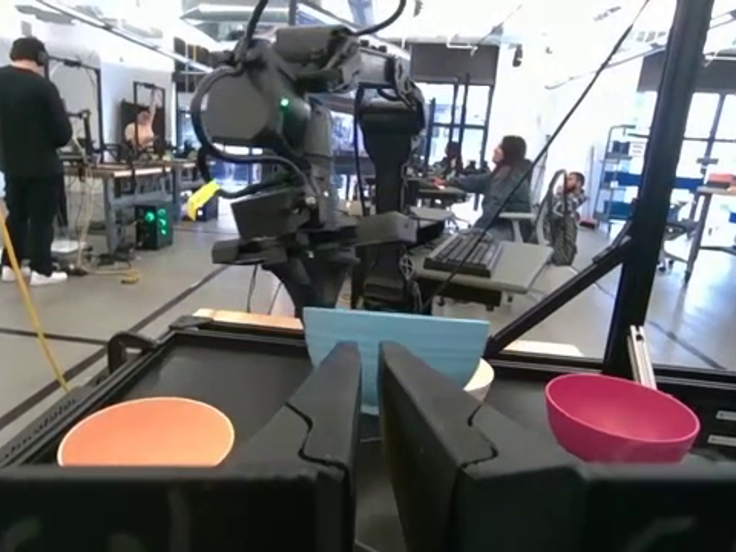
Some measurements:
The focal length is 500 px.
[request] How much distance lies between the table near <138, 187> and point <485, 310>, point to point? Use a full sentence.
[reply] In the real scene, the table near <138, 187> and point <485, 310> are separated by 4.15 metres, point to point.
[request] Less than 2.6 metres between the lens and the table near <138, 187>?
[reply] no
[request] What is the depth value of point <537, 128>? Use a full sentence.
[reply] The camera's distance to point <537, 128> comes out to 4.98 metres.
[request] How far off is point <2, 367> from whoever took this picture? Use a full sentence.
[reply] Seen from the camera, point <2, 367> lies at a depth of 2.21 metres.
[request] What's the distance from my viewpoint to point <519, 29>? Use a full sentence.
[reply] Along the camera's viewing axis, point <519, 29> is 4.80 metres out.
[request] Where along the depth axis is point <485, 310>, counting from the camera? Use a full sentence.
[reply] From the viewpoint of this photo, point <485, 310> is 1.17 metres away.
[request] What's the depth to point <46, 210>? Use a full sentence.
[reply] Relative to the camera, point <46, 210> sits at a depth of 3.23 metres.
